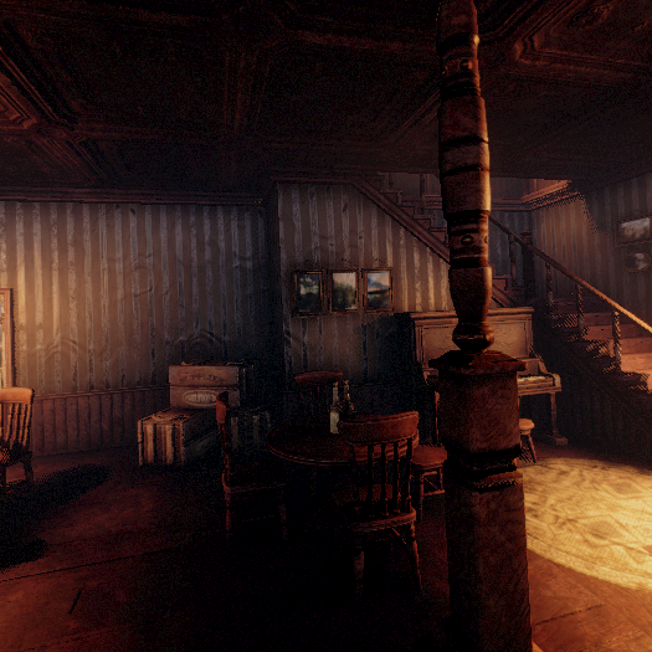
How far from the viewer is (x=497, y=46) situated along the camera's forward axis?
2.99 m

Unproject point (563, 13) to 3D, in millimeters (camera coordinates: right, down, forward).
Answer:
(1655, -2192, 2656)

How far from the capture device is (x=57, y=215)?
5.85 metres

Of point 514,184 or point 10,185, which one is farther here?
point 514,184

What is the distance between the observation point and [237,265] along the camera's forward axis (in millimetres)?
6581

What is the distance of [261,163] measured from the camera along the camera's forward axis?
17.0 ft

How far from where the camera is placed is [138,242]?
616 centimetres

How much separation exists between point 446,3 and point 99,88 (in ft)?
9.55

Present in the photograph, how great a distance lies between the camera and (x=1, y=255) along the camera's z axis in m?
5.68

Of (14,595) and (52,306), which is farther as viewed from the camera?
(52,306)

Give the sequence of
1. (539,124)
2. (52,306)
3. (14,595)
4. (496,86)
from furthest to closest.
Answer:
1. (52,306)
2. (539,124)
3. (496,86)
4. (14,595)

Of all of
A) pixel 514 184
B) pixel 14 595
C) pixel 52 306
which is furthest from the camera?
pixel 514 184

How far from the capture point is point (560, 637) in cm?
245

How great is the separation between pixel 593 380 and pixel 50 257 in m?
7.98

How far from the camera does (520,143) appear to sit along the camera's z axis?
495 cm

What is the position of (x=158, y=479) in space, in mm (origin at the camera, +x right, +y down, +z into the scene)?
(-2001, 1813, 4836)

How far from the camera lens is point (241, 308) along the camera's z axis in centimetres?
662

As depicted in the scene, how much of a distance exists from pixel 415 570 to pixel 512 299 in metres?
4.77

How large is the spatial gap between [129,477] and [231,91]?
453 centimetres

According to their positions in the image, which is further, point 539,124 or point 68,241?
point 68,241

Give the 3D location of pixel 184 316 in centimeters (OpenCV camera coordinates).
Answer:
(-229, -18, 639)

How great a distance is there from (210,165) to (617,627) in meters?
5.78

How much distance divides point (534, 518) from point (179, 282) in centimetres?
554
